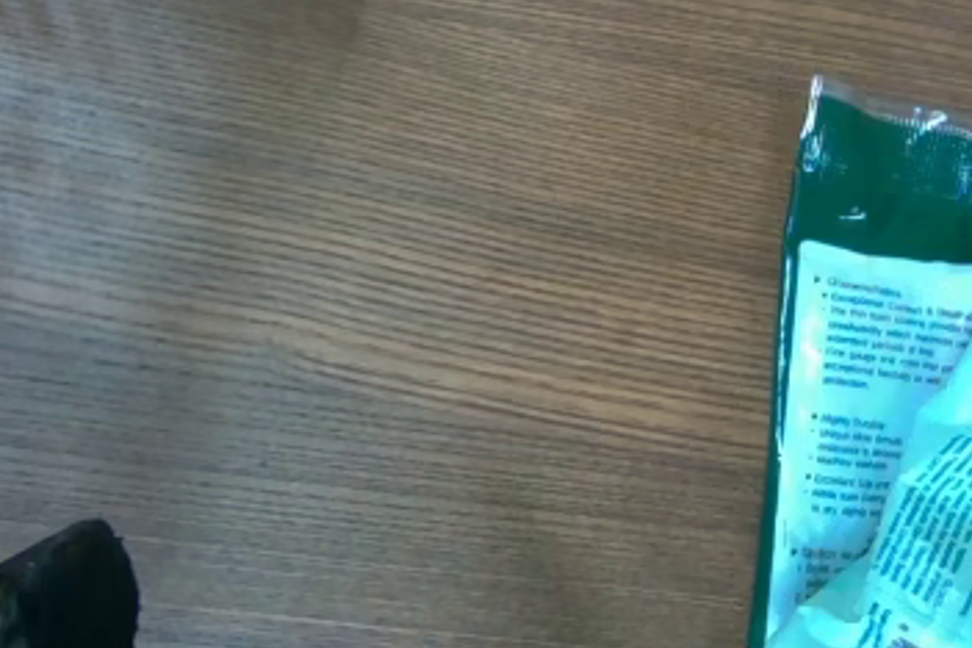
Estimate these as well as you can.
Question: sideways offset the green packet vs gripper
Measure in cm.
Answer: right by 9.4

Question: Please report the distance between the lens and the green packet. Measure in cm.
Answer: 24.9

